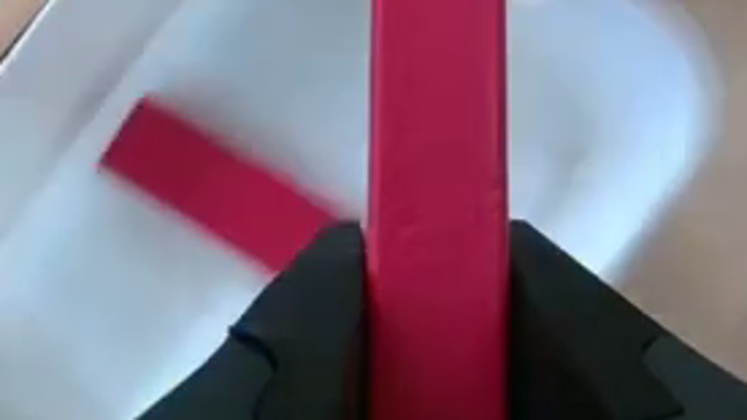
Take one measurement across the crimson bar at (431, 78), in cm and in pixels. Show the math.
Physical size ≈ 1.4 cm
Endpoints: (372, 78), (504, 78)
Size in the image = 504 - 372 = 132 px
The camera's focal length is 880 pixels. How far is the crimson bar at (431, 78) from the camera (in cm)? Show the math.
Depth = focal length × physical size / size in the image = 880 × 1.4 / 132 = 9.3 cm
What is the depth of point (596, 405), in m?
0.065
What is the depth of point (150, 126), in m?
0.245
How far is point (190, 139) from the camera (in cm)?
24.4
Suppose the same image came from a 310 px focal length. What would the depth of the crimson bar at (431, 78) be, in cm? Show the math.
Depth = focal length × physical size / size in the image = 310 × 1.4 / 132 = 3.3 cm
